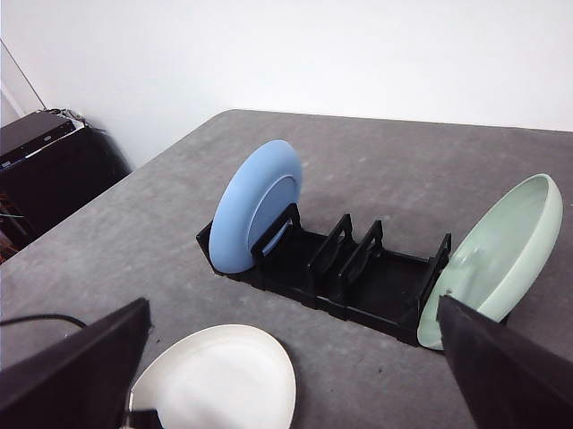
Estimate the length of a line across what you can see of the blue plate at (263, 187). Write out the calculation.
Actual size ≈ 18.7 cm
Opposite edges: (213, 264), (293, 148)
Apparent size = √((293 - 213)² + (264 - 148)²) = 141 px
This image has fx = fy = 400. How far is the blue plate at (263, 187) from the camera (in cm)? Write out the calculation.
Distance from the camera = focal length · actual size / apparent size = 400 · 18.7 / 141 = 53.0 cm
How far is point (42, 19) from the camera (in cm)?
144.3
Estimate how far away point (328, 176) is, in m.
0.762
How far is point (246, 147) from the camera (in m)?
0.942
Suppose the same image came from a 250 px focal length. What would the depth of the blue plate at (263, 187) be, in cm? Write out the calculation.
Distance from the camera = focal length · actual size / apparent size = 250 · 18.7 / 141 = 33.2 cm
